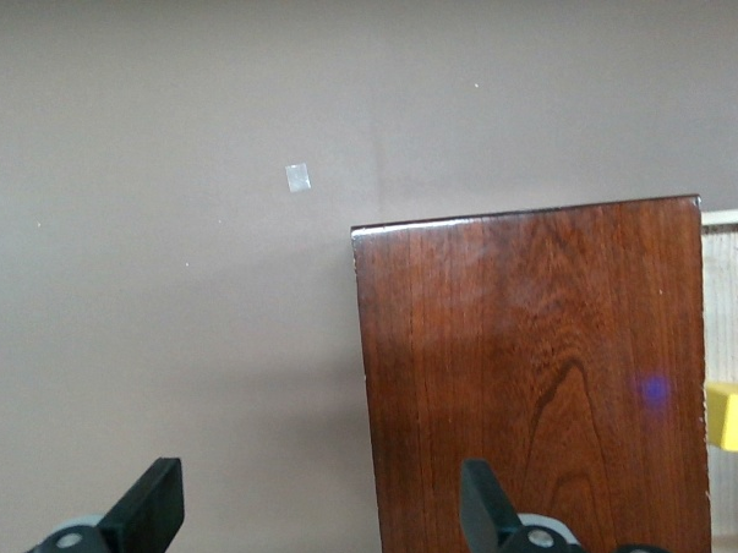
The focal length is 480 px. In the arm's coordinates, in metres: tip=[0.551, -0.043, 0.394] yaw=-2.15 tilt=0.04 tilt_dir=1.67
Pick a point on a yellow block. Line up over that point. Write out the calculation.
Yellow block: at (720, 394)
Going straight down, the gripper lands at: (352, 313)
Gap right in the picture ≈ 0.324 m
Gap up in the picture ≈ -0.053 m
Picture right, in the arm's axes = (cos(yaw), sin(yaw)) = (cos(-2.15), sin(-2.15)) = (-0.547, -0.837)
Picture up, in the arm's axes = (-sin(yaw), cos(yaw)) = (0.837, -0.547)
Move = gap right × picture right + gap up × picture up = 0.324 × (-0.547, -0.837) + (-0.053) × (0.837, -0.547) = (-0.222, -0.242) m
Goal = tip + move = (0.551, -0.043) + (-0.222, -0.242) = (0.329, -0.285) m
Distance to move = √((-0.222)² + (-0.242)²) = 0.328 m
Already lined up (within 0.02 m)? 0.328 ≥ 0.02, so no
